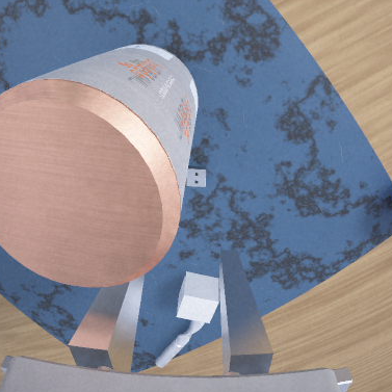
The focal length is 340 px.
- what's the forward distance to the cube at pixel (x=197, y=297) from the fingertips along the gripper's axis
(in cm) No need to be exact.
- 5 centimeters.
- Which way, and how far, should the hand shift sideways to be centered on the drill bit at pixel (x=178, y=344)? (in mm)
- Left: 13 millimeters.
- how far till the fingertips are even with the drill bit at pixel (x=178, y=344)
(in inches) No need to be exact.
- 3 inches.
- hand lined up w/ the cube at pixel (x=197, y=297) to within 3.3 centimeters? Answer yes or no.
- No.
